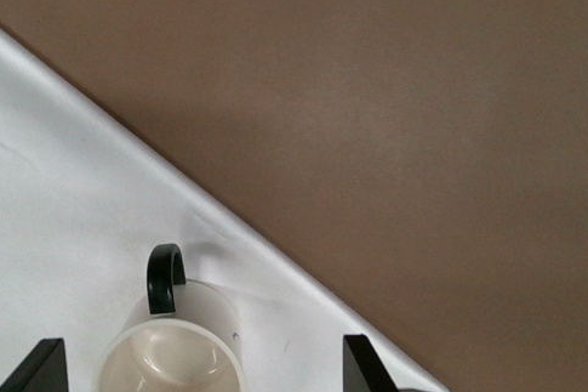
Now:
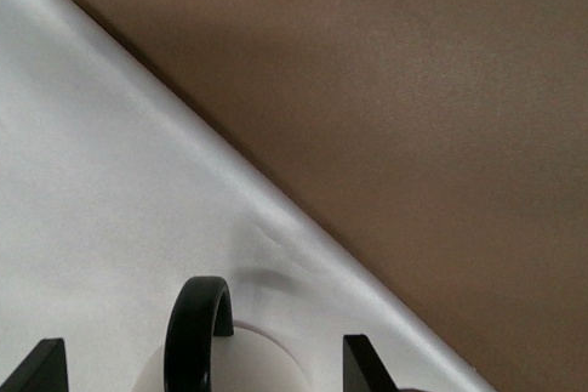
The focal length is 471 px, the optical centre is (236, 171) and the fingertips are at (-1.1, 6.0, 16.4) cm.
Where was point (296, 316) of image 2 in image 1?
[224, 271]
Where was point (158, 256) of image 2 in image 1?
[133, 238]
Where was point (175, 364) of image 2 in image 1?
[153, 278]
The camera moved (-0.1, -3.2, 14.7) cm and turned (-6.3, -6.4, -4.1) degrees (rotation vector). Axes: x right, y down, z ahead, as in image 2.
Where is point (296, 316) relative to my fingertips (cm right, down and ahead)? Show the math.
In image 1: (224, 271)
Lens distortion: small
Corrected for the turn = (224, 271) rotated by (6.3, 6.4, 4.1) degrees = (271, 219)
Parallax in y = 219 − 316 = -97 px
Pixels from centre = 219 − 171 = 48 px
Depth = (focal length × move down − pixels from centre × move ahead) / parallax = (471 × (-3.2) − 48 × 14.7) / (-97) = (-1507.2 − 705.6) / (-97) = -2212.8 / (-97) = 22.8 cm
Right of the camera = (x − centre x) × depth / focal length = (296 − 236) × 22.8 / 471 = 2.9 cm
Down from the camera = (y − centre y) × depth / focal length = (316 − 171) × 22.8 / 471 = 7.0 cm
From the fingertips = (right, down, depth) − fingertips = (2.9, 7.0, 22.8) − (-1.1, 6.0, 16.4) = (4.0, 1.0, 6.4) cm
Would closing now pinch that exact spot? no
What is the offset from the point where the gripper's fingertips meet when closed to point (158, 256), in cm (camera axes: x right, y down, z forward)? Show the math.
In image 1: (133, 238)
Lens distortion: small
Corrected for the turn = (133, 238) rotated by (6.3, 6.4, 4.1) degrees = (185, 180)
Parallax in y = 180 − 256 = -76 px
Pixels from centre = 180 − 171 = 9 px
Depth = (focal length × move down − pixels from centre × move ahead) / parallax = (471 × (-3.2) − 9 × 14.7) / (-76) = (-1507.2 − 132.3) / (-76) = -1639.5 / (-76) = 21.6 cm
Right of the camera = (x − centre x) × depth / focal length = (158 − 236) × 21.6 / 471 = -3.6 cm
Down from the camera = (y − centre y) × depth / focal length = (256 − 171) × 21.6 / 471 = 3.9 cm
From the fingertips = (right, down, depth) − fingertips = (-3.6, 3.9, 21.6) − (-1.1, 6.0, 16.4) = (-2.5, -2.1, 5.2) cm
Would closing now pinch that exact spot? no
